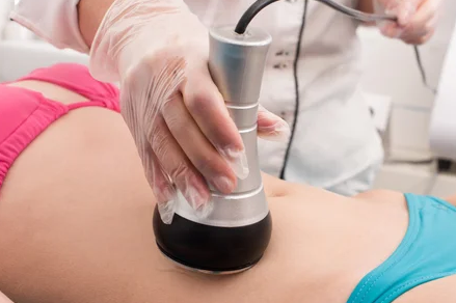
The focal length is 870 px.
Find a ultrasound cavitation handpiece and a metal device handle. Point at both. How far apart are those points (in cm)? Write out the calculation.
Ultrasound cavitation handpiece: pixel (247, 202), depth ≈ 62.5 cm
Metal device handle: pixel (241, 87), depth ≈ 58.3 cm
Difference in the image plane ≈ 7.8 cm
Depth difference = 62.5 - 58.3 = 4.2 cm
Distance = sqrt(difference in the image plane^2 + depth difference^2) = sqrt(7.8^2 + 4.2^2) = 8.9 cm
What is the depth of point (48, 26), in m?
0.771
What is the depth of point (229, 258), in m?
0.636
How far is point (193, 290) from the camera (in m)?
0.663
